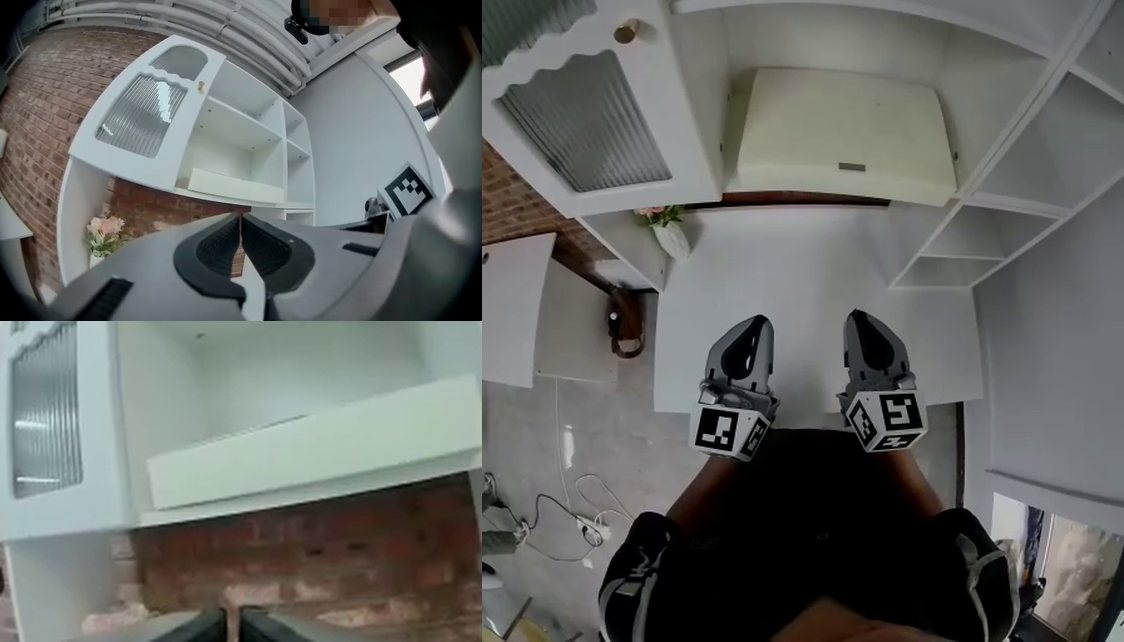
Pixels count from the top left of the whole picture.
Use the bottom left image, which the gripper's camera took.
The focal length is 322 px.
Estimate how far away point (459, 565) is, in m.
0.457
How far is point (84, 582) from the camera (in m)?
0.572
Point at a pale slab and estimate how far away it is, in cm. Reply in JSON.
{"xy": [319, 446], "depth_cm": 27.2}
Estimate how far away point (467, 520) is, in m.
0.460
